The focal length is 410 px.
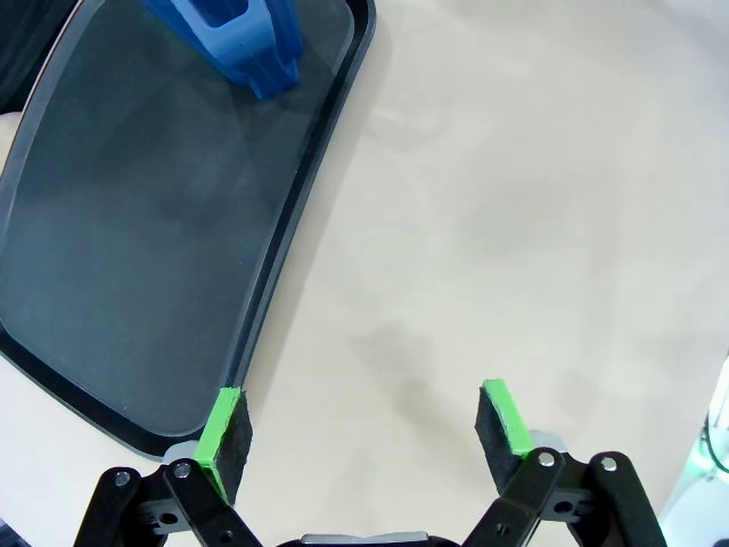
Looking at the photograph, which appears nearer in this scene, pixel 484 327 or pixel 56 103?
pixel 484 327

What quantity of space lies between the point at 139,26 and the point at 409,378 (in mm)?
315

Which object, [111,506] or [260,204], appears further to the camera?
[260,204]

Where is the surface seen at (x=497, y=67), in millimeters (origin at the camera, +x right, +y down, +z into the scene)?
(82, -130, 220)

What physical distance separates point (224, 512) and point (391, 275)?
164 mm

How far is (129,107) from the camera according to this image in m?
0.24

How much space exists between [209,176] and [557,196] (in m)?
0.21

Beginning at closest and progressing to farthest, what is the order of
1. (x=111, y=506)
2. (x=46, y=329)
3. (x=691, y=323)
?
(x=111, y=506), (x=691, y=323), (x=46, y=329)

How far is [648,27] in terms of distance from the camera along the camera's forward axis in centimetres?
21.0

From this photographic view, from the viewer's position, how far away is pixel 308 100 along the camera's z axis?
22.6 cm

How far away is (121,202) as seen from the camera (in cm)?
23.5

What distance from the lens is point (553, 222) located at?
0.22 m

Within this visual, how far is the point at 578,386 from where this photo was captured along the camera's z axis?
8.49 inches

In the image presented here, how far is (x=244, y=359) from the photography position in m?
0.21

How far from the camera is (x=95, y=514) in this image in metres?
0.07

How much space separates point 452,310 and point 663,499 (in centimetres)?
21.9

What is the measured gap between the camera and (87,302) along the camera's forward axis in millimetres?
236

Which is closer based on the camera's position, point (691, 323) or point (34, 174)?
point (691, 323)

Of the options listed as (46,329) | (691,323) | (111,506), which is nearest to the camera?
(111,506)

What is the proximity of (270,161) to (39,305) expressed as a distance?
208 mm

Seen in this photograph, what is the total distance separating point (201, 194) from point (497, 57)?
200 mm

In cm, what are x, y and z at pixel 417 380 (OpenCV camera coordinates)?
(3.0, 5.5, 22.3)

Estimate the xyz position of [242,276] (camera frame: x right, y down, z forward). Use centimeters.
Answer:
(-6.9, -0.3, 22.7)
